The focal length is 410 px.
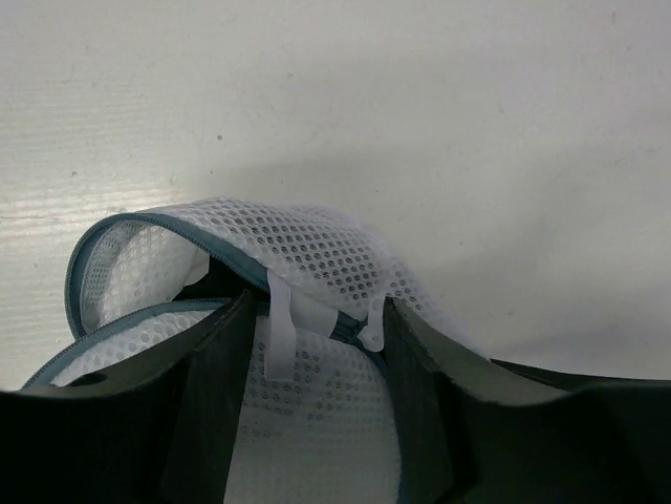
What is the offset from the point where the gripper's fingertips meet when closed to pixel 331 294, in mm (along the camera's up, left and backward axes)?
(3, -5, -1)

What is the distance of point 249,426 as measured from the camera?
13.6 centimetres

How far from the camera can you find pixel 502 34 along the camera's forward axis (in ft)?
1.04

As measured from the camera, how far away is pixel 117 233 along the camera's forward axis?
0.531 feet

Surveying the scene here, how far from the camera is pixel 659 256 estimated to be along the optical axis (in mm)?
354

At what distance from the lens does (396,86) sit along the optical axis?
29.4cm

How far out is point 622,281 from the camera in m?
0.34

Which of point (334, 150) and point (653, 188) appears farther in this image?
point (653, 188)

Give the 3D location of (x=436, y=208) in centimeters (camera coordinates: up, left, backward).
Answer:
(3.4, -7.5, -30.1)

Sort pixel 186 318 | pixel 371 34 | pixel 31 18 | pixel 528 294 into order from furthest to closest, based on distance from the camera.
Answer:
pixel 528 294 → pixel 371 34 → pixel 31 18 → pixel 186 318

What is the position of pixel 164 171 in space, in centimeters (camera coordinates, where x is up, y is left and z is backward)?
(5.2, 10.6, -25.4)

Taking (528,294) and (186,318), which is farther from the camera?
(528,294)

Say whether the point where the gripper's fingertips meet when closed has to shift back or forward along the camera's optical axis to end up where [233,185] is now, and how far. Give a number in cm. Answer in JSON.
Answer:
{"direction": "forward", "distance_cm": 11.5}

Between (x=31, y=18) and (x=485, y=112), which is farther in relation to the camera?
(x=485, y=112)

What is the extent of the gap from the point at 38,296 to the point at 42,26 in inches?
6.21

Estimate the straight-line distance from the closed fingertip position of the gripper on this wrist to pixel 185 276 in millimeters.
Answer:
54

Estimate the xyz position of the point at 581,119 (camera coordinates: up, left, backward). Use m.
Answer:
(0.112, -0.204, -0.335)

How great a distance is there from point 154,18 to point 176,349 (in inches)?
9.65

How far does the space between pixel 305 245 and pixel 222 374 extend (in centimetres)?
5.8

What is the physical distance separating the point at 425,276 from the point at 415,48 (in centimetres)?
16.7

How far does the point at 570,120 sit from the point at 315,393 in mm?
317

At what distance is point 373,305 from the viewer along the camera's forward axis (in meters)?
0.16

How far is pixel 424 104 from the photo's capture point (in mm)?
300

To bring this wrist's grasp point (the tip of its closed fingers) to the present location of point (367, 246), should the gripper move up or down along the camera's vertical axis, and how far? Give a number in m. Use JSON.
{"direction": "up", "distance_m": 0.021}

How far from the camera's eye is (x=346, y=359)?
15.0cm

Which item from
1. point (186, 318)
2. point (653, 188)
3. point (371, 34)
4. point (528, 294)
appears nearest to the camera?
point (186, 318)

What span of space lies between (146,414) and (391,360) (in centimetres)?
8.3
